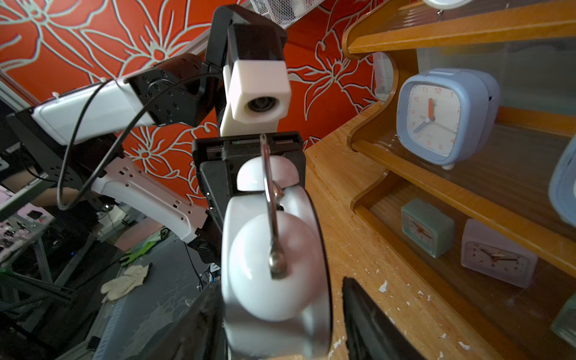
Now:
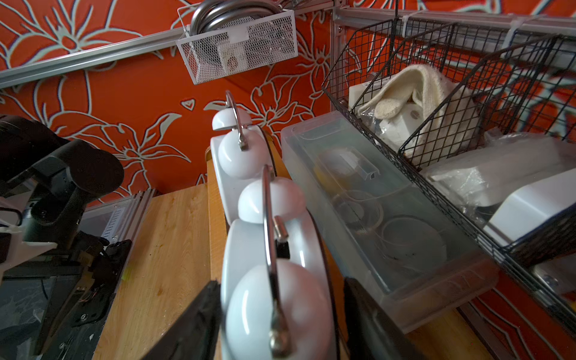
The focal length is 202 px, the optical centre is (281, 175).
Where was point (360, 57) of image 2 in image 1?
out of view
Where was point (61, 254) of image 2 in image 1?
moved
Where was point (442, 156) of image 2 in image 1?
out of view
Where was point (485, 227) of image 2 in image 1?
out of view
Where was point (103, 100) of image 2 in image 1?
hidden
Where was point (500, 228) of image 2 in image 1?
out of view
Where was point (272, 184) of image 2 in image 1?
moved
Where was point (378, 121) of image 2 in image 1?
out of view
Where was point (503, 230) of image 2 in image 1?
out of view
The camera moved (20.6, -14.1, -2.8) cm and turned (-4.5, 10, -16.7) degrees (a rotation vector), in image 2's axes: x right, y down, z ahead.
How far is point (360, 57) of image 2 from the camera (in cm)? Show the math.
Same point in image 1: out of view, so can't triangulate
Depth by eye ≈ 54.5 cm
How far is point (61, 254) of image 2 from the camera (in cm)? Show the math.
Same point in image 1: it moved, so can't triangulate
Depth by eye ≈ 24.2 cm
